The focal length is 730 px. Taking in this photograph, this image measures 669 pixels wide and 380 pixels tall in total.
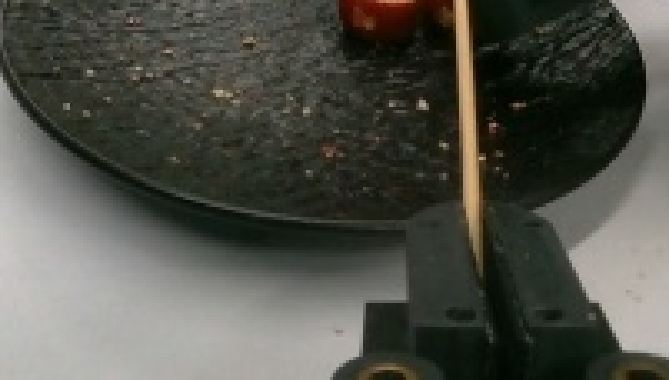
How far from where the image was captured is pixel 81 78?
0.699 feet

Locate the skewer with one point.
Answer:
(464,75)

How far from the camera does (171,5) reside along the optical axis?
0.848 feet

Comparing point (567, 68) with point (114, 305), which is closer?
point (114, 305)

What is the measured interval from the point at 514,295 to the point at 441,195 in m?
0.108

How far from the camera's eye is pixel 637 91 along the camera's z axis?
224mm

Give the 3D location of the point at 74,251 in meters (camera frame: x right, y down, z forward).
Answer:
(-0.066, 0.016, 0.191)

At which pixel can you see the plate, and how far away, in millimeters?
(191, 75), 231 millimeters

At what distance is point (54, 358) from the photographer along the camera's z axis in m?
0.167

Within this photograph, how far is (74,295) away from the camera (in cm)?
18.0

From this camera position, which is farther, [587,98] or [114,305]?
[587,98]

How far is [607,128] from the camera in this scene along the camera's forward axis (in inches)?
8.30

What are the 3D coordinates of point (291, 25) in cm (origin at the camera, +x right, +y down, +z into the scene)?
(-1.5, -5.8, 26.1)

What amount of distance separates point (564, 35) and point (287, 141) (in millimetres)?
115

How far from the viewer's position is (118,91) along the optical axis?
0.705 feet

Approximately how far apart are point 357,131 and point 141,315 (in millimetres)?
82

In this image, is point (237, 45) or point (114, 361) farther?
point (237, 45)

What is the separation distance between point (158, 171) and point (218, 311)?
0.037 metres

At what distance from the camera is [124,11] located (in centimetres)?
25.0
